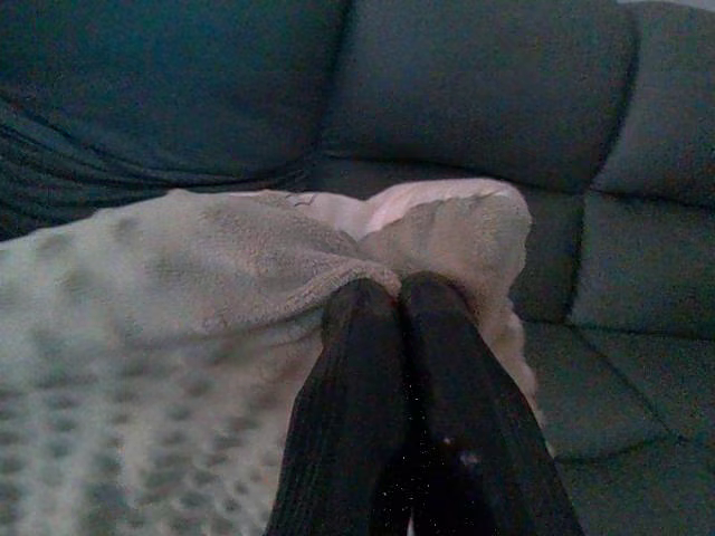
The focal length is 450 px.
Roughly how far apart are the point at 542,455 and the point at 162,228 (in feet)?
0.288

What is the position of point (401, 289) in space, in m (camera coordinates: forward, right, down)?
(0.096, 0.009, 0.005)

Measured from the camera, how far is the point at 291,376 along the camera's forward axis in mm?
110

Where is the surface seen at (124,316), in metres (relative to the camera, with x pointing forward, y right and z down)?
(0.100, -0.052, 0.011)

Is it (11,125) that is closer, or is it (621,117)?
(11,125)

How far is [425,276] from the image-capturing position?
9.7 cm

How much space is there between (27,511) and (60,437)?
0.030m

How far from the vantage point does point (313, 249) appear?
10.8 centimetres

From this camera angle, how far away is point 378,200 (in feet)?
0.409

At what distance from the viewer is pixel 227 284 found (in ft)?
0.332

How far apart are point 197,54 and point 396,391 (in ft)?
2.045

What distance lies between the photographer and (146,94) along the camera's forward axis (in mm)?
581

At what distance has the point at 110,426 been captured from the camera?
0.382 ft

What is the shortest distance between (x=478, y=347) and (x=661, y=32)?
977mm

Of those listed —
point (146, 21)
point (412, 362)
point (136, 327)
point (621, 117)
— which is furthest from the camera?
point (621, 117)

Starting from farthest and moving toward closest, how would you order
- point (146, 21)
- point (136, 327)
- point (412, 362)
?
point (146, 21), point (136, 327), point (412, 362)

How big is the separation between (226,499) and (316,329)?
60 millimetres

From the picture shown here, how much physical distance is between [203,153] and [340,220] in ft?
1.869

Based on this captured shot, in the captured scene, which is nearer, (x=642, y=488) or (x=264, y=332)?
(x=264, y=332)

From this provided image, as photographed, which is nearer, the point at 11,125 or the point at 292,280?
the point at 292,280

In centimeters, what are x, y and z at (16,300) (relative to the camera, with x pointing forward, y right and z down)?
(10.1, -7.6, 0.8)

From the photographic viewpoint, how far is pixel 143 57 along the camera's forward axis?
1.848 ft

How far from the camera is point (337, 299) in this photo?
93 mm
